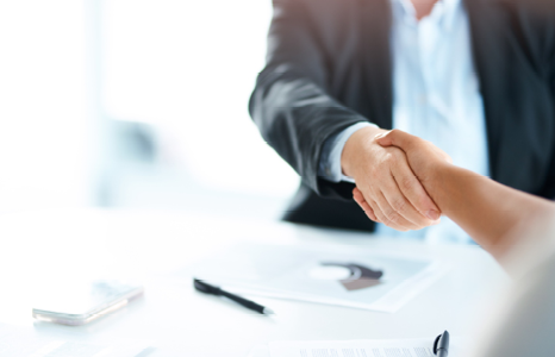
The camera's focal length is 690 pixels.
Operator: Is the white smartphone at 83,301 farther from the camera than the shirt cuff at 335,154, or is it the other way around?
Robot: shirt cuff
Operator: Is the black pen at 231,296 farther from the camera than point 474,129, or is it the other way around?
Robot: point 474,129
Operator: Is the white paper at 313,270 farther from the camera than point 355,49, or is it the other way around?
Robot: point 355,49
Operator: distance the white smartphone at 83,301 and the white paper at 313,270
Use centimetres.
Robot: 27.1
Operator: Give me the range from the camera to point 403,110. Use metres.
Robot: 0.959
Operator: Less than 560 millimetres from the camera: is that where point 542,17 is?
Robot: Nope
